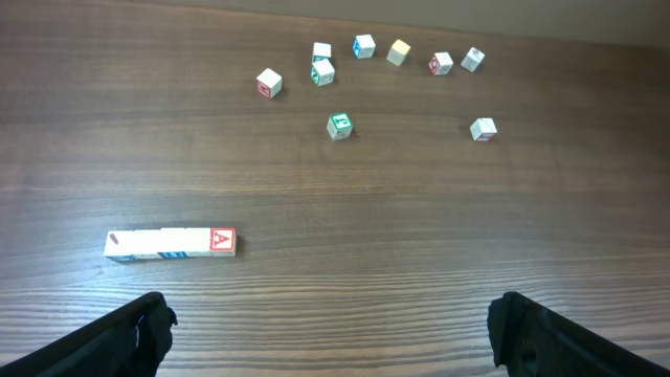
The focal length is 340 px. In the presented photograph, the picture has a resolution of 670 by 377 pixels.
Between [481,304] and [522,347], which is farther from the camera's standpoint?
[481,304]

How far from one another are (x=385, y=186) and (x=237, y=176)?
0.229m

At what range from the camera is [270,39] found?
62.5 cm

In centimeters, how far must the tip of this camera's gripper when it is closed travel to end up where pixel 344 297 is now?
38.1

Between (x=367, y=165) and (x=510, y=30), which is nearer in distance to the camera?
(x=367, y=165)

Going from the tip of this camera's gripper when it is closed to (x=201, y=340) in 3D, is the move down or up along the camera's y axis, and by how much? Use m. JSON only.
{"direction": "down", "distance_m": 0.149}

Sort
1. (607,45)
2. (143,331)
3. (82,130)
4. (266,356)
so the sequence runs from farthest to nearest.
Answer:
(607,45)
(82,130)
(266,356)
(143,331)

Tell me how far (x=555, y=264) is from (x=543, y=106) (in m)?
0.333

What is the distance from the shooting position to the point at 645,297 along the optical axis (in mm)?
544

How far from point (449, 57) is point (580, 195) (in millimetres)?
349

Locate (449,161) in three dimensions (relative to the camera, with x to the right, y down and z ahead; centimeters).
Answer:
(19.5, -4.8, 58.3)

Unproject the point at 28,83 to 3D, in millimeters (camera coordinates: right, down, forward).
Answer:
(-461, -159, 504)

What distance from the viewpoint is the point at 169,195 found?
18.62 inches

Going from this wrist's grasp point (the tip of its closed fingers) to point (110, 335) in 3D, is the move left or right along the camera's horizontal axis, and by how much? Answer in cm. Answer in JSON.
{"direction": "left", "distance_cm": 4.7}

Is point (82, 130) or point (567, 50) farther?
point (567, 50)

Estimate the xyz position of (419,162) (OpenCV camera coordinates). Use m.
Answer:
(0.140, -0.045, 0.572)

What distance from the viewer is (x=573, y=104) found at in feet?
2.314

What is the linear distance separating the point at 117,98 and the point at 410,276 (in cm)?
51.9

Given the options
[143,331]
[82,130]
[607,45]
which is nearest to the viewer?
[143,331]

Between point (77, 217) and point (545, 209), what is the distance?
713 millimetres

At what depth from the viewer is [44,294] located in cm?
39.8

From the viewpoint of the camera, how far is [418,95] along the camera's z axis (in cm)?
63.4

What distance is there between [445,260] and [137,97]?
536mm

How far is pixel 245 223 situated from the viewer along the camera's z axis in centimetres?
47.6

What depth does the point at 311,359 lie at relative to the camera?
421mm

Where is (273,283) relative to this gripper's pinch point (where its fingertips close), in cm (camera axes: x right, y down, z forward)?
(-8.1, 9.0, 35.5)

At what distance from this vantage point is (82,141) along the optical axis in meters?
0.482
